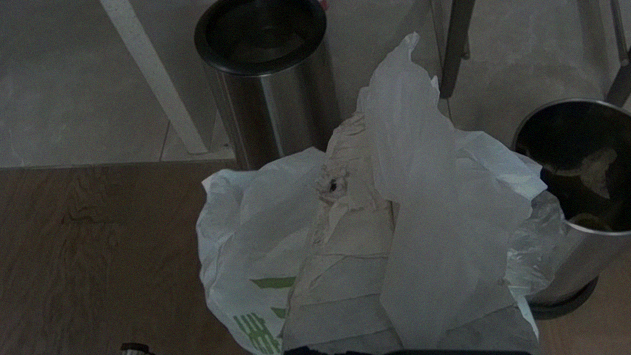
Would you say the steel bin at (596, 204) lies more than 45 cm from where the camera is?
Yes

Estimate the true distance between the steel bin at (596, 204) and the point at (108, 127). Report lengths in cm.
97 cm

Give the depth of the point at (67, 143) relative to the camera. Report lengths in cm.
105 cm

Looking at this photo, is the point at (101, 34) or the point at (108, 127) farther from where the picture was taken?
The point at (101, 34)

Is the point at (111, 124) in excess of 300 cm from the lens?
No

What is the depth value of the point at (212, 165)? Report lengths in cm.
98 cm

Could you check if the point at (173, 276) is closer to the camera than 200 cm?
Yes

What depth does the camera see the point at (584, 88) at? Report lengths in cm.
99 cm

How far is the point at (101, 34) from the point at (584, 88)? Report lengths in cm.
119 cm

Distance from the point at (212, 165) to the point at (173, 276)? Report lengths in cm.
24 cm

